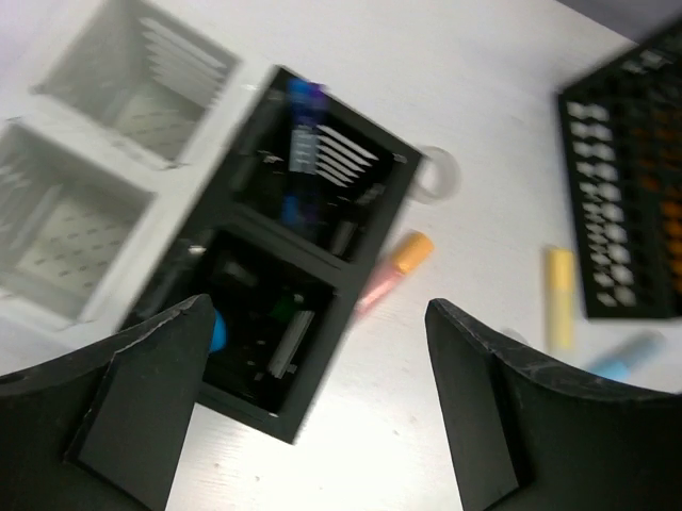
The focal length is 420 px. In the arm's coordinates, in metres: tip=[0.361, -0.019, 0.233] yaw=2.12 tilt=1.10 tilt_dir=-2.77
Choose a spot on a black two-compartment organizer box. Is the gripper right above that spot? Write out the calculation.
Black two-compartment organizer box: pixel (288, 277)
Going straight down, the gripper lands at: (250, 323)
Gap right in the picture: about 0.013 m
Gap up in the picture: about 0.026 m
Picture right, in the arm's axes = (cos(yaw), sin(yaw)) = (cos(2.12), sin(2.12)) = (-0.522, 0.853)
Picture up, in the arm's axes = (-sin(yaw), cos(yaw)) = (-0.853, -0.522)
Move = gap right * picture right + gap up * picture up = 0.013 * (-0.522, 0.853) + 0.026 * (-0.853, -0.522) = (-0.029, -0.002) m
New position = tip + move = (0.361, -0.019) + (-0.029, -0.002) = (0.332, -0.021) m
Distance to move = sqrt((-0.029)^2 + (-0.002)^2) = 0.029 m
Lined up (within 0.02 m)? 0.029 >= 0.02, so no
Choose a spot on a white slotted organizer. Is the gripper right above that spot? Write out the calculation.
White slotted organizer: pixel (96, 160)
Going straight down, the gripper lands at: (250, 323)
Gap right in the picture: about -0.093 m
Gap up in the picture: about 0.077 m
Picture right, in the arm's axes = (cos(yaw), sin(yaw)) = (cos(2.12), sin(2.12)) = (-0.522, 0.853)
Picture up, in the arm's axes = (-sin(yaw), cos(yaw)) = (-0.853, -0.522)
Move = gap right * picture right + gap up * picture up = -0.093 * (-0.522, 0.853) + 0.077 * (-0.853, -0.522) = (-0.017, -0.120) m
New position = tip + move = (0.361, -0.019) + (-0.017, -0.120) = (0.344, -0.139) m
Distance to move = sqrt((-0.017)^2 + (-0.120)^2) = 0.121 m
Lined up (within 0.02 m)? 0.121 >= 0.02, so no
